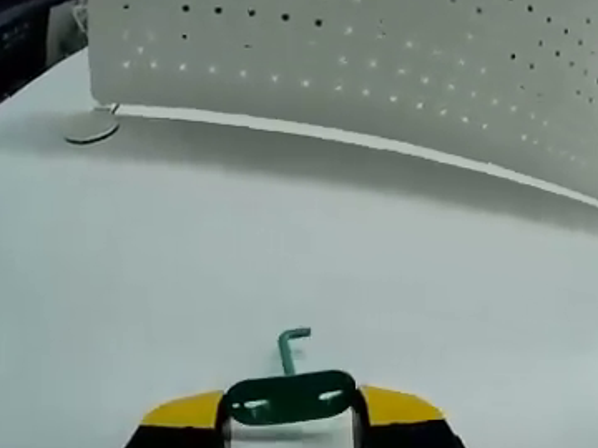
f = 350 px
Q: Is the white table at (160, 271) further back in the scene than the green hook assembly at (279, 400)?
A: Yes
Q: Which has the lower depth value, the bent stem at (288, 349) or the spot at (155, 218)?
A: bent stem at (288, 349)
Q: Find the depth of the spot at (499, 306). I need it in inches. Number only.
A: 7.8
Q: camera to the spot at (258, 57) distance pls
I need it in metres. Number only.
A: 0.258
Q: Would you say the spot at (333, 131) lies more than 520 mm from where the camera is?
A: No
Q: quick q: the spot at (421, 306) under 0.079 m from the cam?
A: No
